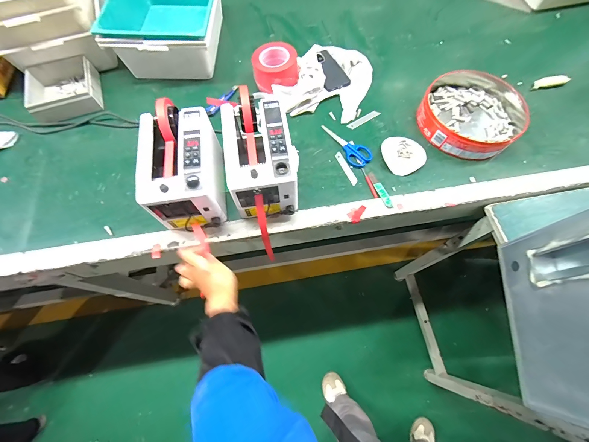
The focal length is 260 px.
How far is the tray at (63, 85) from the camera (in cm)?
72.9
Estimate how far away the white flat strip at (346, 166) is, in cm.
67.2
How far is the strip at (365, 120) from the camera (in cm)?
72.7
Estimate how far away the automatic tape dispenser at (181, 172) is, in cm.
55.7
